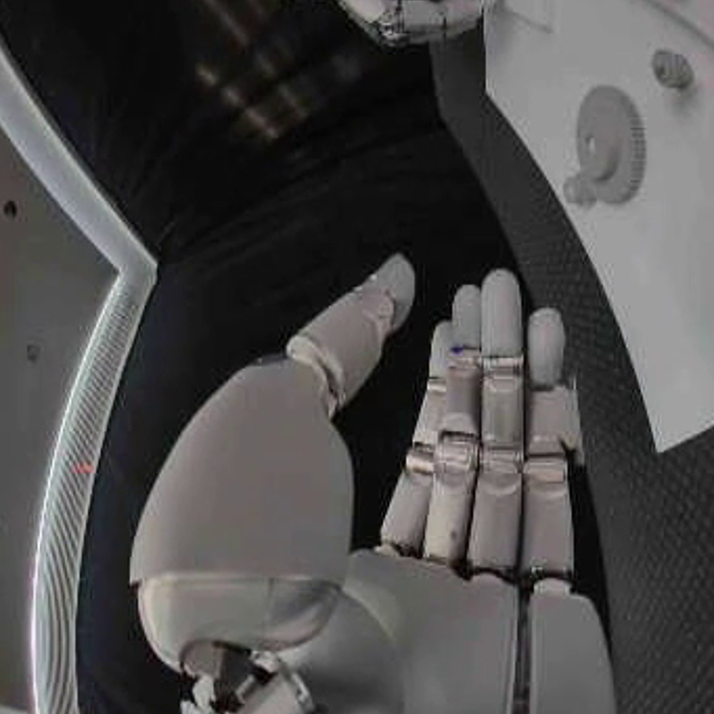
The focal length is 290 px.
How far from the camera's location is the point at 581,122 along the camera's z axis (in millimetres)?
131

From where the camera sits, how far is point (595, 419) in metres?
0.214

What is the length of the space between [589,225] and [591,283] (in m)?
0.042

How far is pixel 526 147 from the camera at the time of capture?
0.252 meters

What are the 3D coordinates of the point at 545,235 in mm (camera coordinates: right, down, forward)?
(206, -112, 266)

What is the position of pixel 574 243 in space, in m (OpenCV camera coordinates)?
(0.195, -0.087, 0.207)

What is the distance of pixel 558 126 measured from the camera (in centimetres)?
17.8

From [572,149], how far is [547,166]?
0.180 ft

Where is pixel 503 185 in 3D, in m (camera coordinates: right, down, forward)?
(0.208, -0.203, 0.356)

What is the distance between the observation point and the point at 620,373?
0.167m

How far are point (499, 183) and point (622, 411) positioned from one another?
12.49 inches

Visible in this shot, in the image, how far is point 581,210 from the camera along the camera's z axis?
0.181 meters

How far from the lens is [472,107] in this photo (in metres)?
0.392

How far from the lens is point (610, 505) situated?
186 mm

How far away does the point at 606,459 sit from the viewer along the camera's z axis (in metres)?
0.196

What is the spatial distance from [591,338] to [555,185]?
0.120 m
